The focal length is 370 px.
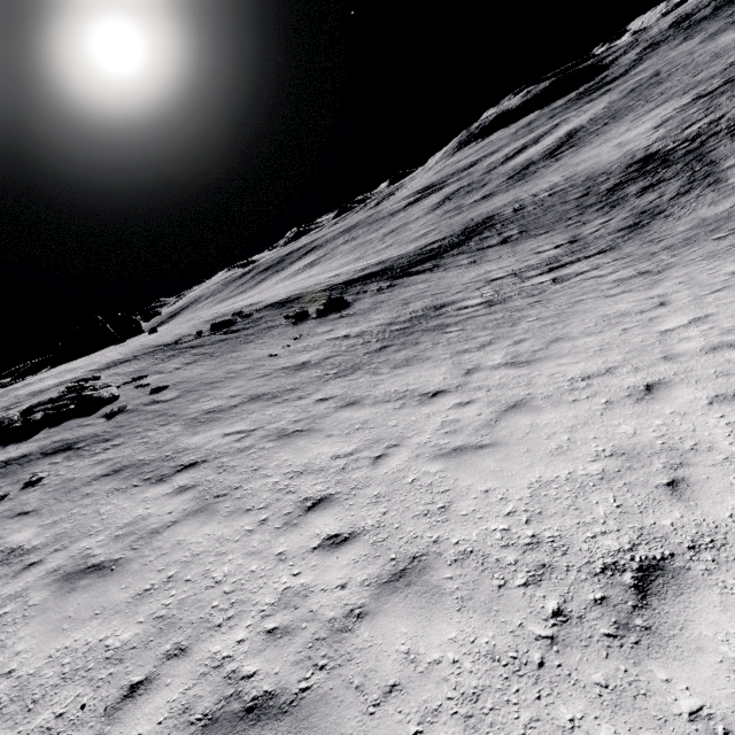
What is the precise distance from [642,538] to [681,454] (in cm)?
164

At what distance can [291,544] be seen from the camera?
4984mm

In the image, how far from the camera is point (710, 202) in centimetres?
1827

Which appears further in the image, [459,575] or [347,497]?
[347,497]

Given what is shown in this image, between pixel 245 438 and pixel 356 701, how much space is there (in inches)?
271

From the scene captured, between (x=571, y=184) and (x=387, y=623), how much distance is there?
40.5m

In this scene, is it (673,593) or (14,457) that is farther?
(14,457)

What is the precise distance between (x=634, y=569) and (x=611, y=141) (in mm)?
54142

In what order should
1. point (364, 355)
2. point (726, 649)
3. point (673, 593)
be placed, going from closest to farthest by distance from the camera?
point (726, 649) → point (673, 593) → point (364, 355)

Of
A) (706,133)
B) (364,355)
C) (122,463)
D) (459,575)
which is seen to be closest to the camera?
(459,575)

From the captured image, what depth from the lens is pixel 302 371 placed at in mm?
14047

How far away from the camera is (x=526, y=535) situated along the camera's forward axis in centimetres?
400

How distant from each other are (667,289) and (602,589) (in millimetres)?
11636

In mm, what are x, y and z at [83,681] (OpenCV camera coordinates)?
(-2909, 3215, 3762)

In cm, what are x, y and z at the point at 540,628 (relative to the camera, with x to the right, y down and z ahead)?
(143, 216, 304)

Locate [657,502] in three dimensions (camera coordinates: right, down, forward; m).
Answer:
(3.11, 1.45, 3.94)

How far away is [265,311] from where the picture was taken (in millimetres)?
28812

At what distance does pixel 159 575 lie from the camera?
16.5 feet

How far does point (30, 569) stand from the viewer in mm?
5953

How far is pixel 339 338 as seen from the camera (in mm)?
17891

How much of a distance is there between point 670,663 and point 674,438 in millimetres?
3205

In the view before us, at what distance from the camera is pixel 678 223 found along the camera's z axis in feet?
58.0

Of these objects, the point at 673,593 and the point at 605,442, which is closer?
the point at 673,593
